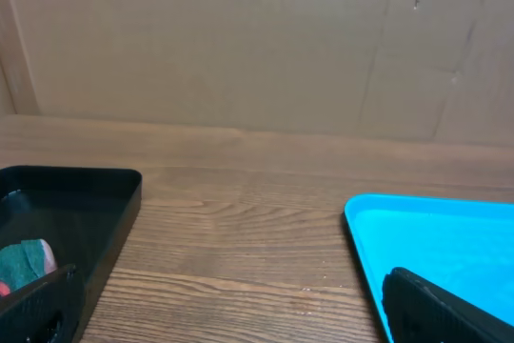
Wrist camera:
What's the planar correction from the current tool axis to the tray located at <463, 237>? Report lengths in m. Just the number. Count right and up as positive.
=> (0.264, -0.151)
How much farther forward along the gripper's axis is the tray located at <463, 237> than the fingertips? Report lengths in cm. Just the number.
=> 21.5
